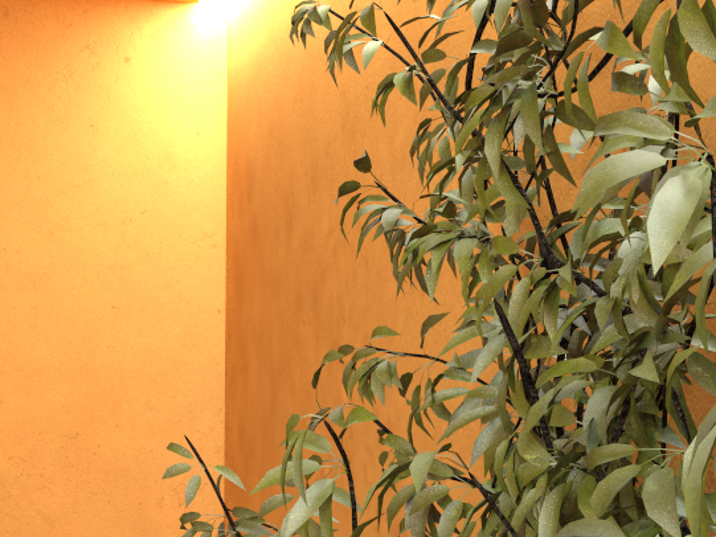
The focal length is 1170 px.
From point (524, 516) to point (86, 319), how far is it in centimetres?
378

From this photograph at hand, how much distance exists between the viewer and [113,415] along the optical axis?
465 centimetres

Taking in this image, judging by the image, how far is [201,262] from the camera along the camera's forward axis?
15.6 feet

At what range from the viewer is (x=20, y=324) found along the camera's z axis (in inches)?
179

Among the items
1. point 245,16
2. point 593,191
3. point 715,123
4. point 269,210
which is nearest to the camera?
point 593,191

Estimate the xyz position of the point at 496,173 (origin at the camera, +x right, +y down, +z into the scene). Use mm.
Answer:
(142, -97, 1222)

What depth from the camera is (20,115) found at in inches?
180

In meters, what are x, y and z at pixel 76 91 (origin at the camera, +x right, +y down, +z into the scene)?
(-1.12, -0.70, 4.64)

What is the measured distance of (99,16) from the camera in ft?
15.3

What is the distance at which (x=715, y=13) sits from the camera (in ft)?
3.17

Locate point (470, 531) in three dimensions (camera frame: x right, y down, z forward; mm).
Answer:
(134, 314, 1401)

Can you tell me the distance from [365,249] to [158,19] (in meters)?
2.22

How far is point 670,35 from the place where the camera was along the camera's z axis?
3.36 ft

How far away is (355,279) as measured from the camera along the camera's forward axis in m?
3.00

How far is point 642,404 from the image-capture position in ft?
3.57

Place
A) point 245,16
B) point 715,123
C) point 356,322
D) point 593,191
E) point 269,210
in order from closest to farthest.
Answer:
point 593,191
point 715,123
point 356,322
point 269,210
point 245,16

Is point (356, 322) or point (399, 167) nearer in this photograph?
point (399, 167)

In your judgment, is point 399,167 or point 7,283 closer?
point 399,167

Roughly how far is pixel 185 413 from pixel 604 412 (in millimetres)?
3871

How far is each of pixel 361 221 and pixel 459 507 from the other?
1.59 meters

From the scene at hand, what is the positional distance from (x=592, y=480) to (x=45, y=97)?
395 centimetres

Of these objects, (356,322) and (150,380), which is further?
(150,380)

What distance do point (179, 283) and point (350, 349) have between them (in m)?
2.97
